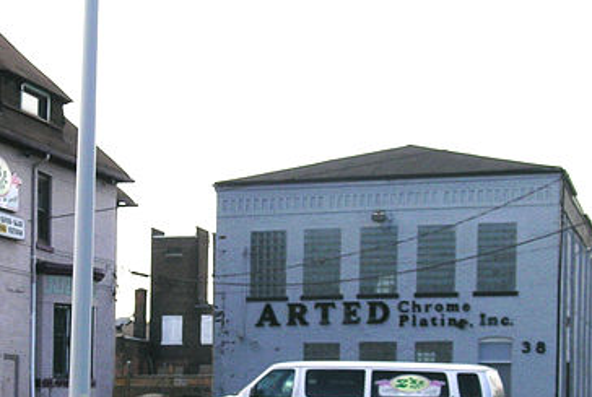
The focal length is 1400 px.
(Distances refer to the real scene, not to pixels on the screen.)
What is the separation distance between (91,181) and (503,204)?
2851 centimetres

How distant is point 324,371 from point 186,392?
138ft

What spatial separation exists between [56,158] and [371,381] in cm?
1230

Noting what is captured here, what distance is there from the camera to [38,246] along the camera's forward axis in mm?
34296

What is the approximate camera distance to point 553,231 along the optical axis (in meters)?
39.7

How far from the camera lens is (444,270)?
133ft

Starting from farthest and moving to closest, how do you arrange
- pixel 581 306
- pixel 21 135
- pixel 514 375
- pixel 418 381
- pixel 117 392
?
1. pixel 117 392
2. pixel 581 306
3. pixel 514 375
4. pixel 21 135
5. pixel 418 381

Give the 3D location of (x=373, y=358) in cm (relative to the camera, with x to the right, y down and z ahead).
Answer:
(223, 465, 4085)

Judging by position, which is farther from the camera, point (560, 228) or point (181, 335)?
point (181, 335)

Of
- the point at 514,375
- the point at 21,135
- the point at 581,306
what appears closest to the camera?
the point at 21,135

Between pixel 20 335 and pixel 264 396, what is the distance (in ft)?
29.2

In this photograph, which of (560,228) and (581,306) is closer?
(560,228)

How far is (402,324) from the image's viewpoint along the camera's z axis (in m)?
40.8

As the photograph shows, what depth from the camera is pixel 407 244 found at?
134 ft

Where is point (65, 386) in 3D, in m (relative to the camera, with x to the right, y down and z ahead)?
(-5.73, 4.69, 34.47)

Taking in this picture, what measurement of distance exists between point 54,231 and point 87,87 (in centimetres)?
2326

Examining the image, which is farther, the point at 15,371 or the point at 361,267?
the point at 361,267

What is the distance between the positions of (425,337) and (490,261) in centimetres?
288

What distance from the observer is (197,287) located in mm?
73940

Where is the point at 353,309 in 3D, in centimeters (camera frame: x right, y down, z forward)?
(168, 327, 4126)

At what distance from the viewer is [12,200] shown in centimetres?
3235

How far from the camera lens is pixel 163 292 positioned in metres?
74.6

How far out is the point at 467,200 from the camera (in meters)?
40.6
